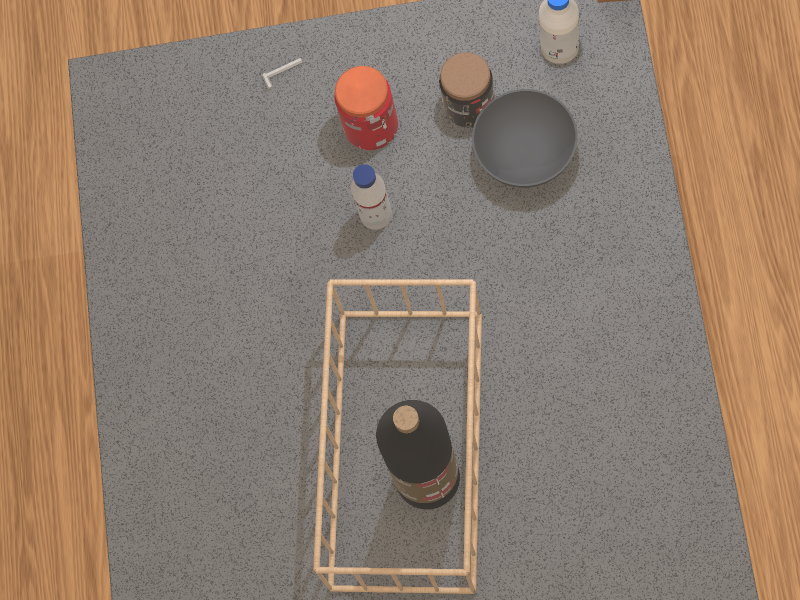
measured distance the bottle at column 418, row 453 to the bowl at column 524, row 138 (m) = 0.59
the hex key at column 277, row 71 z-depth (m) = 2.70
viewer distance to the bottle at column 418, row 453 (m) = 2.24
camera depth of the bowl at column 524, row 138 (m) = 2.63
distance from camera to the point at column 457, row 404 (m) = 2.51
closer to viewer the point at column 341, row 335 vs the point at column 765, row 37 = point at column 341, row 335
measured depth of the point at column 315, row 36 (m) = 2.71
